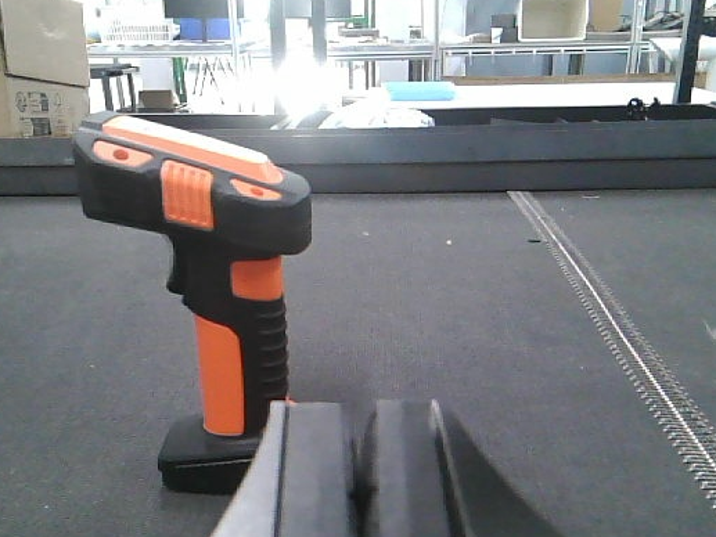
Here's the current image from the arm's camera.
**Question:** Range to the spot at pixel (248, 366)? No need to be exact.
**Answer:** I'd estimate 34 cm.

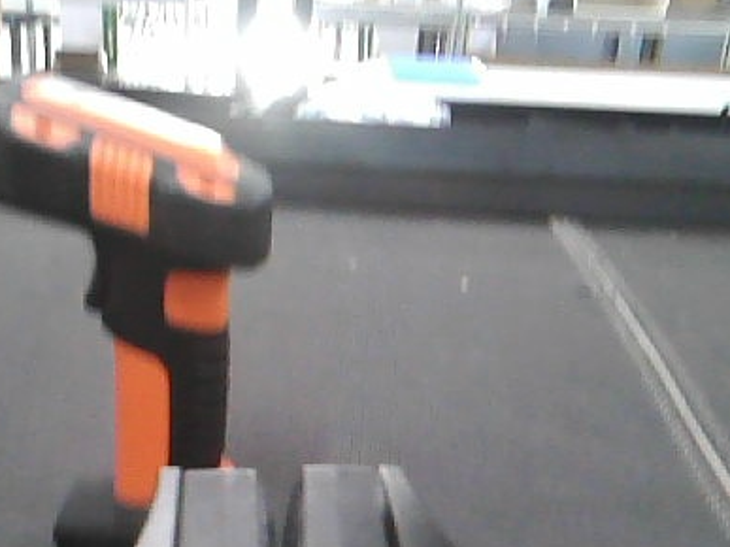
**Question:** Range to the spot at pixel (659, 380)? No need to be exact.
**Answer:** I'd estimate 57 cm.

